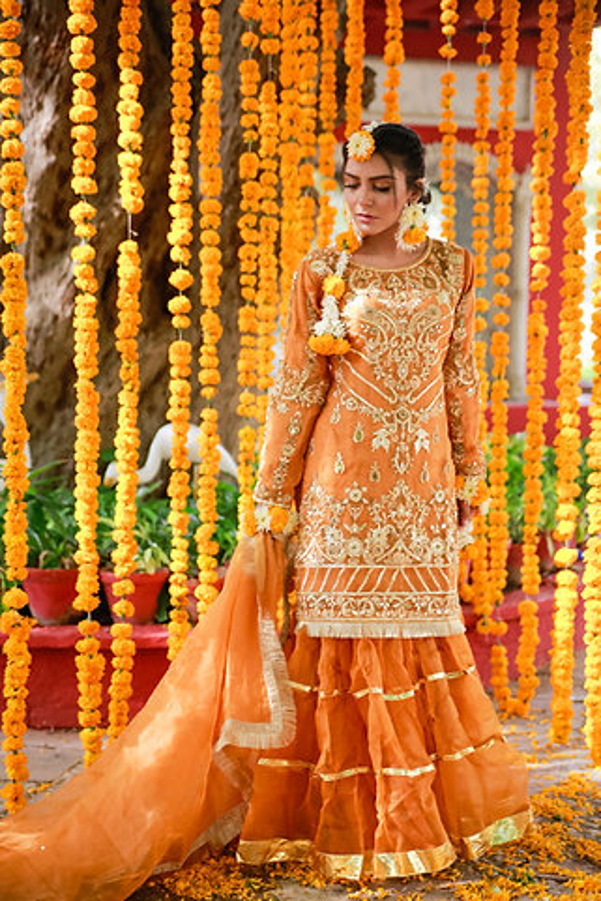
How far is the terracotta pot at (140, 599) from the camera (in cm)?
758.3
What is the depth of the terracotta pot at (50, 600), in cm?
750.1
